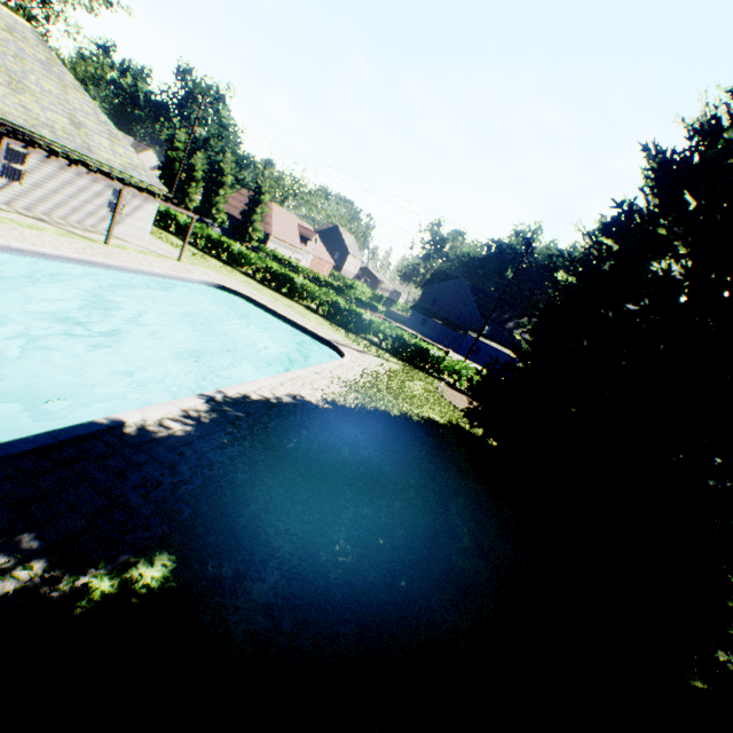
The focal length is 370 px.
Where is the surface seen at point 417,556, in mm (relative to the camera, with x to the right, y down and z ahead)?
(1002, 3725, 7203)

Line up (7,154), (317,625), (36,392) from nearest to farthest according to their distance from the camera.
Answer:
(317,625), (36,392), (7,154)

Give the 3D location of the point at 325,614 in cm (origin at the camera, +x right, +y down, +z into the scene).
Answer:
(-57, 350, 518)

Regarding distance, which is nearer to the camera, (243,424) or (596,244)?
(243,424)

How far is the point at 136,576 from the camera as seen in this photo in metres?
4.46

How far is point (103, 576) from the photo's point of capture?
14.1ft

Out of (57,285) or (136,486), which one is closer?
(136,486)

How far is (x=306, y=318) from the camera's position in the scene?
25078 millimetres

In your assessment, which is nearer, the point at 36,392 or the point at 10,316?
the point at 36,392

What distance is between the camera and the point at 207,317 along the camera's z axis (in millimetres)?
22906

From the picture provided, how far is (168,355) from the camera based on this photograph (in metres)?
16.5

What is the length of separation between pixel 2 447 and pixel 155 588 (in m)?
3.10

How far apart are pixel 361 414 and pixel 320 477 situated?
5.13 metres

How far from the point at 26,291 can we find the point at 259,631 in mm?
15690

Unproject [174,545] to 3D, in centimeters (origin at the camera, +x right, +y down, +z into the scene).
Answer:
(-265, 248, 507)

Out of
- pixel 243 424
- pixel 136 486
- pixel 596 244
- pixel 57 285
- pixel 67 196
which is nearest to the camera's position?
pixel 136 486

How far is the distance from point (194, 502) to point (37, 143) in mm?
17769

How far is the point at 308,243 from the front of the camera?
63750 mm

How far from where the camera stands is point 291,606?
504 centimetres

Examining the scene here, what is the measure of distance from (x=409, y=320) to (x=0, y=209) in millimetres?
54085

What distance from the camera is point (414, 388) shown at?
68.2ft

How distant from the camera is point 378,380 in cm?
1848

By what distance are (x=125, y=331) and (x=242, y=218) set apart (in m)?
38.1
